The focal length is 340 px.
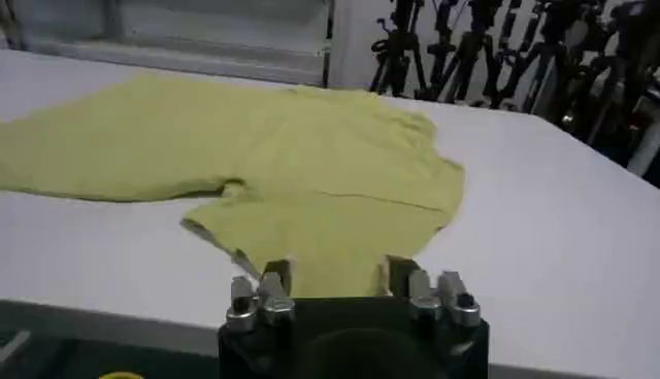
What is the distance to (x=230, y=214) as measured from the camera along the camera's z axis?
28.0cm

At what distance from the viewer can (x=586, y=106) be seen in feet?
4.123

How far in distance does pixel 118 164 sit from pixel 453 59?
119.4 cm

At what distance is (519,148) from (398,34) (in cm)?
80.3

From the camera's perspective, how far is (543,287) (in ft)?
0.813

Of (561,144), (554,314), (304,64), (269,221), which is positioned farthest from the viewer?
(304,64)

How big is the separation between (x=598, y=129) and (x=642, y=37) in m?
0.317

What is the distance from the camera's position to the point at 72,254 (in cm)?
22.6

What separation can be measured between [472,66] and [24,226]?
1358mm

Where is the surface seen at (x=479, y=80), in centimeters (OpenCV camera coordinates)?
(58.3, -46.4, 136.8)

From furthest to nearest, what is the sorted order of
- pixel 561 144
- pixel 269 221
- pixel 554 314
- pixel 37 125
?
1. pixel 561 144
2. pixel 37 125
3. pixel 269 221
4. pixel 554 314

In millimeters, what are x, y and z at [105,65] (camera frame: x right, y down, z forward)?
(-461, -264, 682)

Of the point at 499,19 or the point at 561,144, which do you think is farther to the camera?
the point at 499,19

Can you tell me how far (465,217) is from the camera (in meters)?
0.321

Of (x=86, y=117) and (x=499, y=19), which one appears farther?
(x=499, y=19)

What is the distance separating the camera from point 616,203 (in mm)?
381

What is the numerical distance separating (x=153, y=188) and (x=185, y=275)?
4.70 inches

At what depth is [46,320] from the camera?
0.647 feet

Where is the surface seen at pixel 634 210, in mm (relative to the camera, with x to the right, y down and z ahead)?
(329, 16, 370)

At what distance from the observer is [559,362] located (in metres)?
0.194

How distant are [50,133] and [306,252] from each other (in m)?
0.339

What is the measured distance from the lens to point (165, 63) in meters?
1.133
